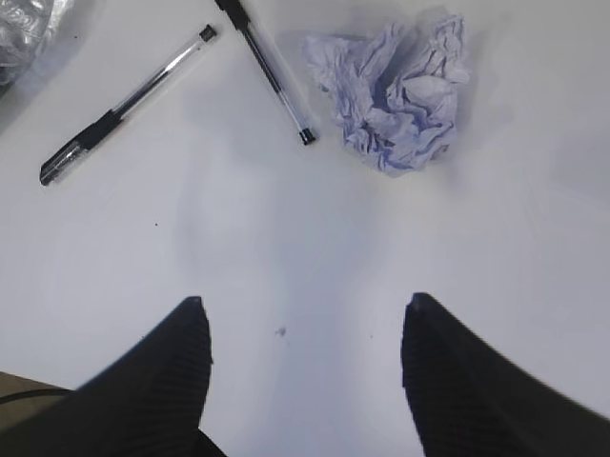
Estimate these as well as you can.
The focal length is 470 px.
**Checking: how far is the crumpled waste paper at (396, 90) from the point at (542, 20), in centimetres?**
About 9.4 centimetres, straight-line.

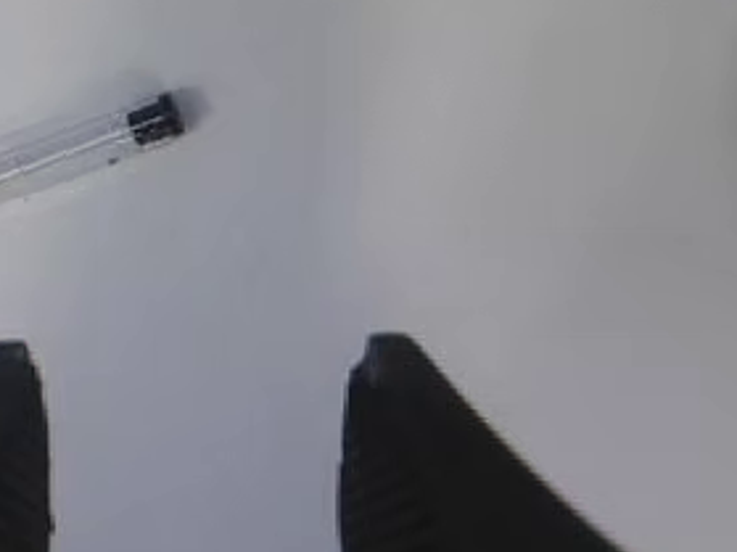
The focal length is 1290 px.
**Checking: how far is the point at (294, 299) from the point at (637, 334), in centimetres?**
About 6.4 centimetres, straight-line.

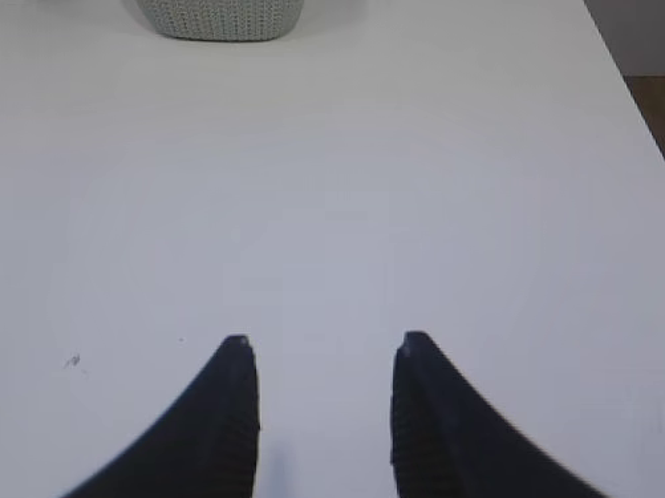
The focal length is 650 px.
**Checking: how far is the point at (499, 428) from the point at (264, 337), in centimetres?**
About 29.7 centimetres, straight-line.

